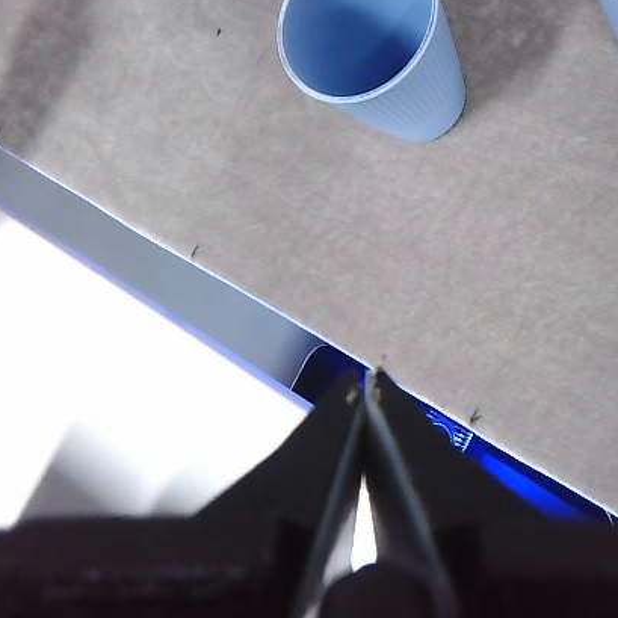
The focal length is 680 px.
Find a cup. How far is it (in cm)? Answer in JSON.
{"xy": [364, 41], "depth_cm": 39.0}
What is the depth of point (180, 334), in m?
0.468
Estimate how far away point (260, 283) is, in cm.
44.6
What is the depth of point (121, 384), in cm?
47.8
